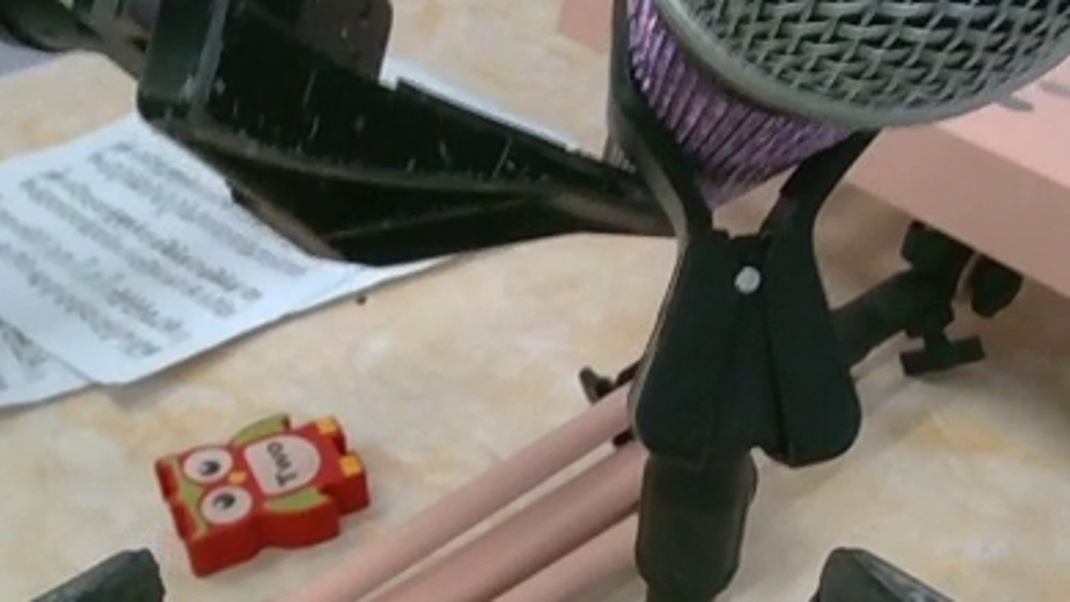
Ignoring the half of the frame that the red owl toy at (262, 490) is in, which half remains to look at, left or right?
right
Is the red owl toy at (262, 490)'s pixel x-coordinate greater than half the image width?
no
